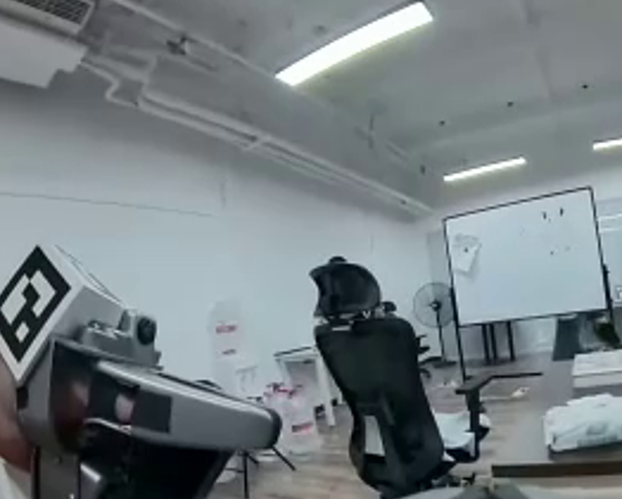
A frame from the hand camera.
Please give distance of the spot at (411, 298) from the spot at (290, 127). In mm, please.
3433 millimetres

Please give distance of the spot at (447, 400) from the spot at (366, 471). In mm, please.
2495 millimetres

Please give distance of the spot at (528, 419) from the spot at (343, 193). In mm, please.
4909 millimetres

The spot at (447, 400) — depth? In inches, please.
132.9 inches

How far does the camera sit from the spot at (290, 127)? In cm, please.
450.5 centimetres

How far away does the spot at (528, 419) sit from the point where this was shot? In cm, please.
58.1 centimetres

